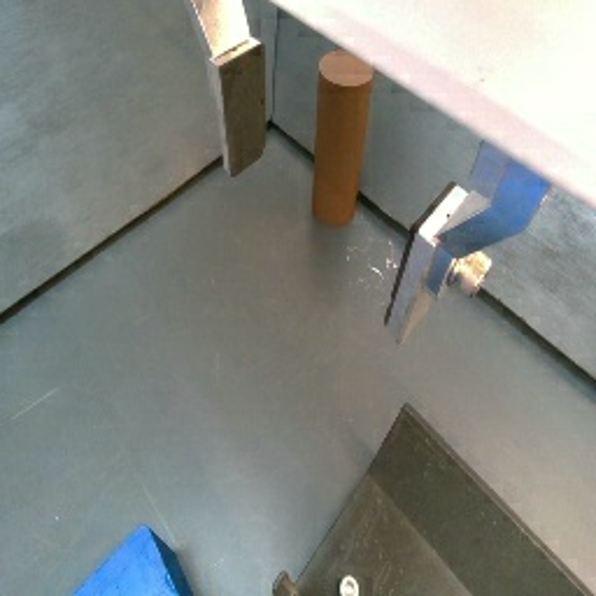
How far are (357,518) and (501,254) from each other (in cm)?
18.5

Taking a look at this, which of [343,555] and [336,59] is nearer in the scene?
[343,555]

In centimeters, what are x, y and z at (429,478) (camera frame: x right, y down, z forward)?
(7.7, 7.4, 20.2)

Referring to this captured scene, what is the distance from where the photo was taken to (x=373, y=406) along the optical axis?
249mm

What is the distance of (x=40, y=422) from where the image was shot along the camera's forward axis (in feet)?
0.79

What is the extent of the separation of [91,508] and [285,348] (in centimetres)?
14.4

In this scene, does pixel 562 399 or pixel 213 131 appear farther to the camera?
pixel 213 131

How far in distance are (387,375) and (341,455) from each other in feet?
0.19

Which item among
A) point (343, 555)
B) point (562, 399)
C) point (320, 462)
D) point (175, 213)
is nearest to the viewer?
point (343, 555)

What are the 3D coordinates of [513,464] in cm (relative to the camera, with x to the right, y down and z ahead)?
(14.2, 7.9, 23.1)

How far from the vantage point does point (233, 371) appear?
0.26m

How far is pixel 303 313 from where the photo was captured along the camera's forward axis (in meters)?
0.28

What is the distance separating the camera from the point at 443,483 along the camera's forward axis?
0.20m

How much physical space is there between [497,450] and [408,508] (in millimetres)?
74

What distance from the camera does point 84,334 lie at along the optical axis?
10.74 inches

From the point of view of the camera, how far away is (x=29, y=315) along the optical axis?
0.28 meters

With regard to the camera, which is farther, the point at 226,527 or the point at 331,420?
the point at 331,420

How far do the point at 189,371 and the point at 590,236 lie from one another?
0.29 meters

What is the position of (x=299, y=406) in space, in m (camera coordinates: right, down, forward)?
(0.006, 0.054, 0.248)

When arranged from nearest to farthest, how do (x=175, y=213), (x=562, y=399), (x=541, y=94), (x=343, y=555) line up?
(x=541, y=94)
(x=343, y=555)
(x=562, y=399)
(x=175, y=213)

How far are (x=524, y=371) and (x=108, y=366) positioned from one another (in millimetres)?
301

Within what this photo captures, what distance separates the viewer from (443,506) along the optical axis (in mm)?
198

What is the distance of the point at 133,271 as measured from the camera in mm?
302
